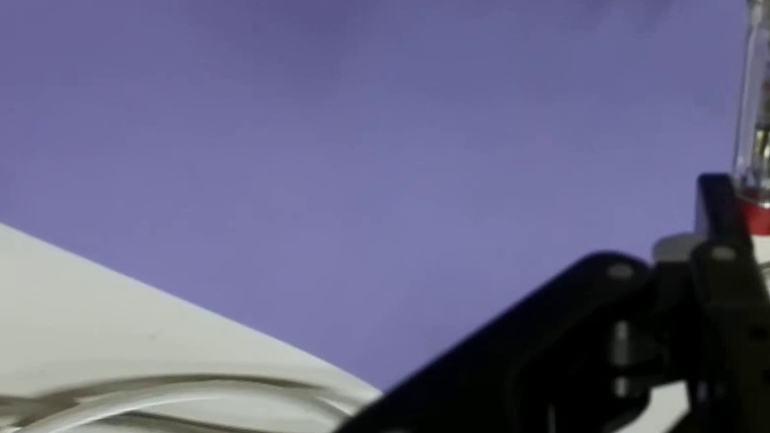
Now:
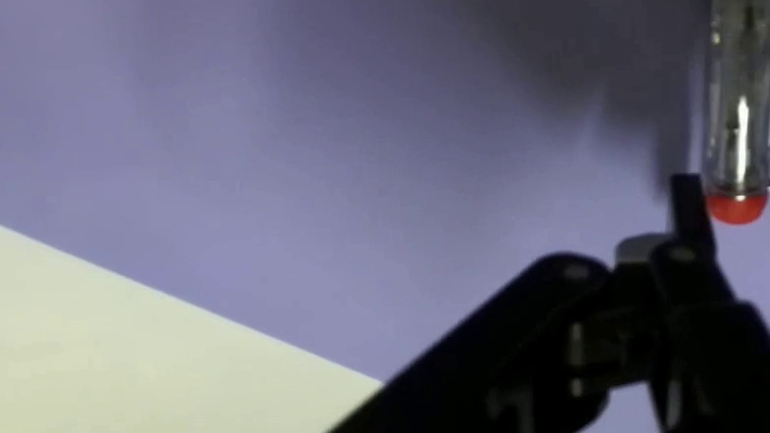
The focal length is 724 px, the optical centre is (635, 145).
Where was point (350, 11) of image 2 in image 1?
[164, 37]
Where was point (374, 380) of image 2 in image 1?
[159, 295]
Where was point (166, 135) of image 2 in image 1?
[4, 105]
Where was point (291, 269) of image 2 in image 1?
[98, 209]
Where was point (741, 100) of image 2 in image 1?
moved
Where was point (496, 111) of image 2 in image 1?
[268, 113]
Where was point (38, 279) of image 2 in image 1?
out of view
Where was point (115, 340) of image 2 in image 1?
out of view
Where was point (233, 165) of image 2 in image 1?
[58, 131]
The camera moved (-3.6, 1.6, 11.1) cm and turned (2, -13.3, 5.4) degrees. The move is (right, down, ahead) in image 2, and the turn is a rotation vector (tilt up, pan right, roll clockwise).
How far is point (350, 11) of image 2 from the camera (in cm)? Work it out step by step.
In image 1: (164, 37)
Lens distortion: small
Without the rotation = (164, 37) rotated by (-2, 13.3, -5.4) degrees = (370, 106)
Disparity in y = 106 - 11 = 95 px
Pixels from centre = 106 - 145 = -39 px
Depth = (focal length · move down - pixels from centre · move ahead) / disparity = (724 · 1.6 - (-39) · 11.1) / 95 = (1158.4 - (-432.9)) / 95 = 1591.3 / 95 = 16.8 cm
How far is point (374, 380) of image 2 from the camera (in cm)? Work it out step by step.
In image 1: (159, 295)
Lens distortion: small
Without the rotation = (159, 295) rotated by (-2, 13.3, -5.4) degrees = (383, 336)
Disparity in y = 336 - 380 = -44 px
Pixels from centre = 336 - 145 = 191 px
Depth = (focal length · move down - pixels from centre · move ahead) / disparity = (724 · 1.6 - 191 · 11.1) / (-44) = (1158.4 - 2120.1) / (-44) = -961.7 / (-44) = 21.9 cm
